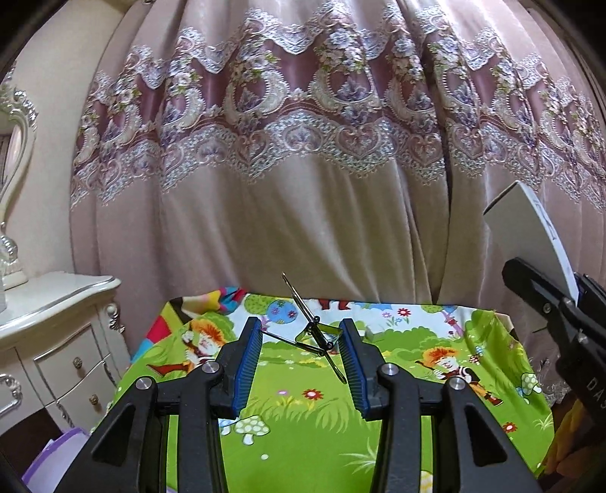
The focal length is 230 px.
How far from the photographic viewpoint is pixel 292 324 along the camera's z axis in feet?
2.34

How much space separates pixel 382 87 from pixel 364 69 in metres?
0.11

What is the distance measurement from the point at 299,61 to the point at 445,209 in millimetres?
625

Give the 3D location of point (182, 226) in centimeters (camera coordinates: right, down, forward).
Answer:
(-34.9, -10.6, 63.3)

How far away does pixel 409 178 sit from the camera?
1.950 feet

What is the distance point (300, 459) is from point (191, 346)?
34.0 cm

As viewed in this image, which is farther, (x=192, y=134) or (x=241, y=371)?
(x=192, y=134)

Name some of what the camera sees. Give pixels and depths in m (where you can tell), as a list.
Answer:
- pink lace-trimmed curtain (303, 170)
- white dresser (49, 325)
- cartoon-printed green cloth (311, 417): 0.338 m
- metal binder clip (314, 334)

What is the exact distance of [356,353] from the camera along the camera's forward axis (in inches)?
3.59

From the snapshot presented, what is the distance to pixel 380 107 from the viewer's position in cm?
50.9

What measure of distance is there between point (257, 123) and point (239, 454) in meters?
0.73

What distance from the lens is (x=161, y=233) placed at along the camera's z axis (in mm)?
624

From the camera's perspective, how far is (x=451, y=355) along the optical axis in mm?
479

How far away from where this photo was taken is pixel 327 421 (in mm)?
328

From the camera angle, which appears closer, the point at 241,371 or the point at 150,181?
the point at 241,371

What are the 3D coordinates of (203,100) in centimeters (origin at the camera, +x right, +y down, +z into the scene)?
(-31.0, -52.6, 58.2)

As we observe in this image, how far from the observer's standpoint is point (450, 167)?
1.713 ft

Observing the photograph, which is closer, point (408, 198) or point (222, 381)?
point (222, 381)
